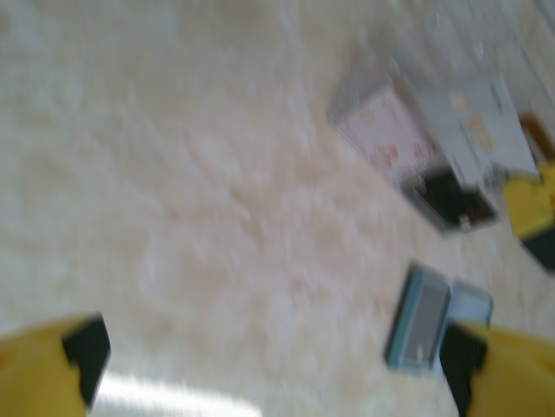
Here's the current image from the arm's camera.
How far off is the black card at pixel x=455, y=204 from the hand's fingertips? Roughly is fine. 12 in
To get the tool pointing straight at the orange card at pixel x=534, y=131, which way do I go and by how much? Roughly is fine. right 8 in; up 0 in
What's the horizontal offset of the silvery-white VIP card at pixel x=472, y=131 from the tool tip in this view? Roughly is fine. right 5 in
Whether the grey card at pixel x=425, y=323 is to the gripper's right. yes
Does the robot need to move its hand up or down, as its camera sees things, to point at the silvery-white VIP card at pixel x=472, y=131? up
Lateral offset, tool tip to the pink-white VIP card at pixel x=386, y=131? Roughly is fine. right 4 in
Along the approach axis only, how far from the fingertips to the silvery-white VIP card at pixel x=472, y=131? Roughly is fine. 6 in
